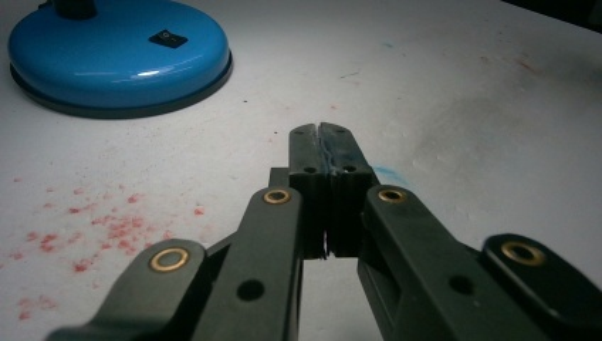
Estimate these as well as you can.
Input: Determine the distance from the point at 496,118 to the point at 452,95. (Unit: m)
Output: 0.039 meters
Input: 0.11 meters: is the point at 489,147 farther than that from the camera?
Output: Yes
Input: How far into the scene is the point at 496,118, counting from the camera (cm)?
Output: 24.7 centimeters
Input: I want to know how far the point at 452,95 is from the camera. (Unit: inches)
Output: 10.3 inches
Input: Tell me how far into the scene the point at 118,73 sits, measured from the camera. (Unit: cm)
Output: 18.3 centimeters
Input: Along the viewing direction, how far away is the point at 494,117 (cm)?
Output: 24.8 centimeters
